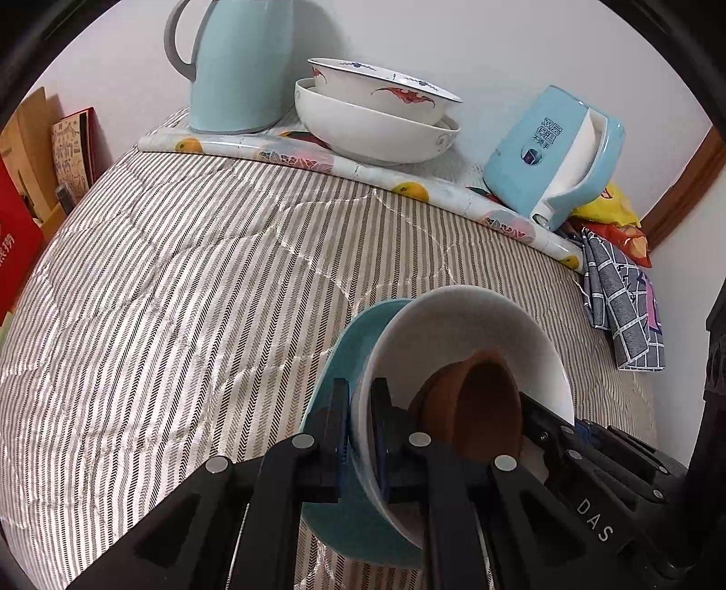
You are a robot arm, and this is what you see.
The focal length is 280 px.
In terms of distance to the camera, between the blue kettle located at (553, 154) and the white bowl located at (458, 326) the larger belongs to the blue kettle.
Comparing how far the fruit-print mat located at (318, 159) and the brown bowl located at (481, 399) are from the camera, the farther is the fruit-print mat.
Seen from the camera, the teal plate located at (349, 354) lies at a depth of 13.1 cm.
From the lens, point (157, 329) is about 14.7 cm away.
